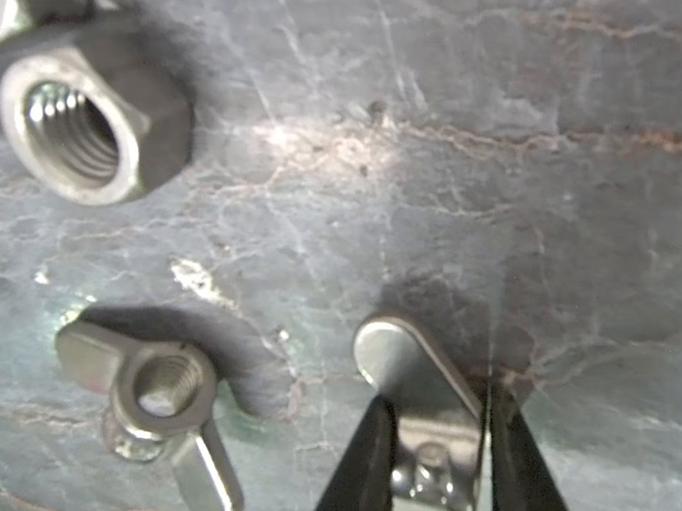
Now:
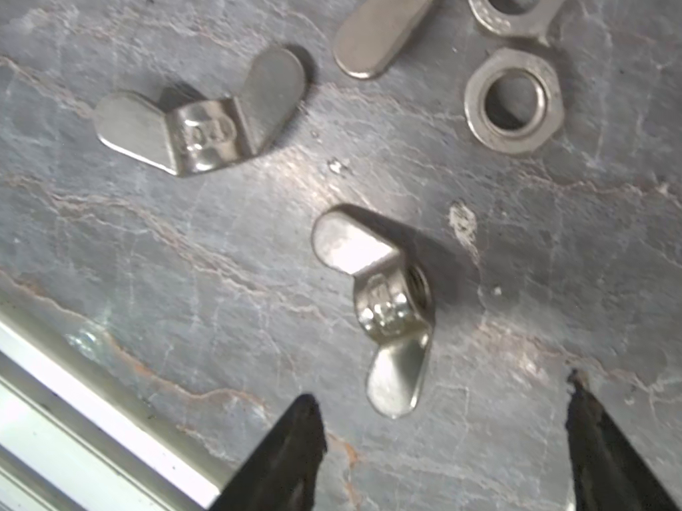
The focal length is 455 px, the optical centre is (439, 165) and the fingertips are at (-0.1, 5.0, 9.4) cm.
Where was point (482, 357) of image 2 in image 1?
[319, 408]
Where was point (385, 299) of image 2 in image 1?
[117, 427]
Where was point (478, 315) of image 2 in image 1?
[283, 368]
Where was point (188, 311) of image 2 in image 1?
[48, 459]
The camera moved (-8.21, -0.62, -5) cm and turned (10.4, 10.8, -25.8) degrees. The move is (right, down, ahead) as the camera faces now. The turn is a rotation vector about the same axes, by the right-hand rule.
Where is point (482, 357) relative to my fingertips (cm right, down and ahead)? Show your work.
In image 1: (319, 408)
Lens distortion: small
Corrected for the turn = (319, 408) rotated by (-10.4, -10.8, 25.8) degrees = (63, 437)
Parallax in x = 63 - 482 = -419 px
Pixels from centre = 63 - 439 = -376 px
Depth = (focal length × move right - pixels from centre × move ahead) / parallax = (455 × (-8.21) - (-376) × (-5)) / (-419) = (-3735.55 - 1880) / (-419) = -5615.55 / (-419) = 13.4 cm
Right of the camera ≈ 1.3 cm
Down from the camera ≈ 5.3 cm
From the fingertips = (right, down, depth) - fingertips = (1.3, 5.3, 13.4) - (-0.1, 5.0, 9.4) = (1.4, 0.3, 4.0) cm
Between the fingers? no
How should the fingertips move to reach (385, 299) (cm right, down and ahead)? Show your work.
In image 1: (117, 427)
Lens distortion: small
Corrected for the turn = (117, 427) rotated by (-10.4, -10.8, 25.8) degrees = (-224, 364)
Parallax in x = -224 - 385 = -609 px
Pixels from centre = -224 - 439 = -663 px
Depth = (focal length × move right - pixels from centre × move ahead) / parallax = (455 × (-8.21) - (-663) × (-5)) / (-609) = (-3735.55 - 3315) / (-609) = -7050.55 / (-609) = 11.6 cm
Right of the camera ≈ -1.4 cm
Down from the camera ≈ 3.2 cm
From the fingertips = (right, down, depth) - fingertips = (-1.4, 3.2, 11.6) - (-0.1, 5.0, 9.4) = (-1.3, -1.8, 2.2) cm
Between the fingers? no
